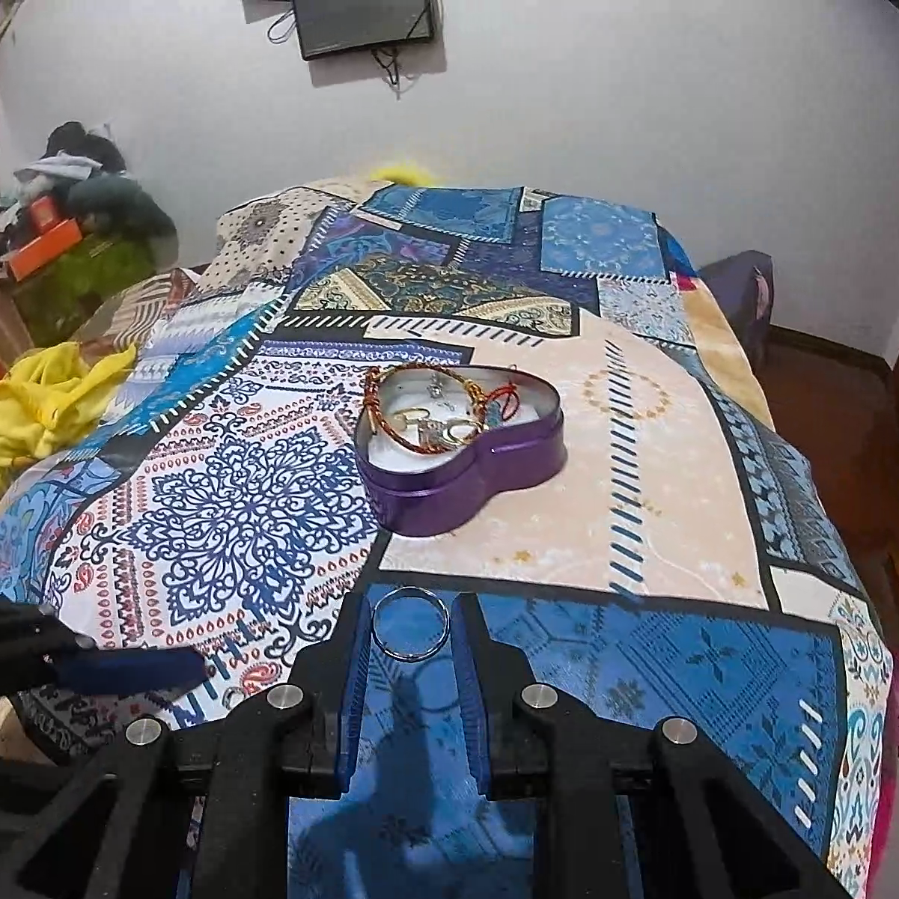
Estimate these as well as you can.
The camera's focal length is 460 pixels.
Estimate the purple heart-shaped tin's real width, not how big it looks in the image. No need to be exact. About 9 cm.
